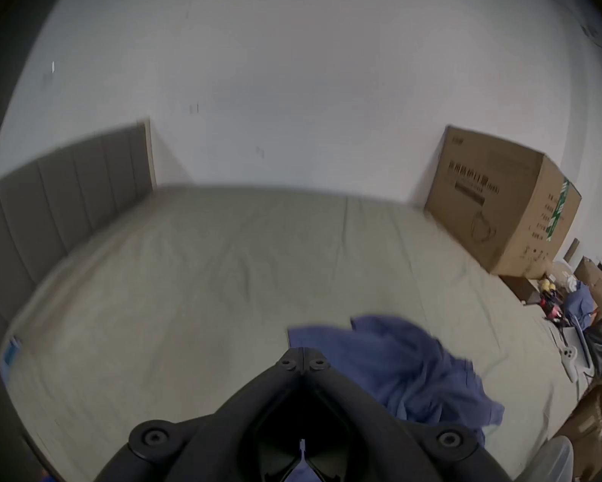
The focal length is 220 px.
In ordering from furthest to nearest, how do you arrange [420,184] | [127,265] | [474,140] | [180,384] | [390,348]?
[420,184] > [474,140] > [127,265] > [390,348] > [180,384]

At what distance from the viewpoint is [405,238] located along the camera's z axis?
2.345 feet

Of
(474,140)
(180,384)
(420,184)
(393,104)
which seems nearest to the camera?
(180,384)

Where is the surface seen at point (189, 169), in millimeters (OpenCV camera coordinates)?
(-573, -375, 982)

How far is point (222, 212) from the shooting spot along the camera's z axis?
72.6 centimetres

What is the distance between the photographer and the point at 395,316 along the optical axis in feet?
1.317

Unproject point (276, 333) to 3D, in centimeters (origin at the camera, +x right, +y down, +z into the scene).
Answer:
(-4.3, 16.0, 35.0)

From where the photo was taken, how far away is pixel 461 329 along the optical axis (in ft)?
1.242

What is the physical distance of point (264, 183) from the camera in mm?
1045

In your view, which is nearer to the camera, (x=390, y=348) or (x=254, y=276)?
(x=390, y=348)

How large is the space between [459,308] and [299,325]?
0.417m

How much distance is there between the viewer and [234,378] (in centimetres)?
26.9

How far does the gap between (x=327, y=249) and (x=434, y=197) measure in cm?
82.0

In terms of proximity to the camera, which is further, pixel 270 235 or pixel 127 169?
pixel 127 169

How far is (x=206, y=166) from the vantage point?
3.224 feet

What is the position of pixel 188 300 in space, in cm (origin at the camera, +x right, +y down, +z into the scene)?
(-22.6, 11.6, 38.5)

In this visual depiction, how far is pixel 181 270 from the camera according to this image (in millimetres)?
453

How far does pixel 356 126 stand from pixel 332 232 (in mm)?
581

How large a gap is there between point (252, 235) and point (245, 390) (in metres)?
0.571

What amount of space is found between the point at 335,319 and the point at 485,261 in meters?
0.698

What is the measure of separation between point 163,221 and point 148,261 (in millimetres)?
236

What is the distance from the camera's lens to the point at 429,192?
106.4 centimetres

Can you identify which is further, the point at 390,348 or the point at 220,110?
the point at 220,110
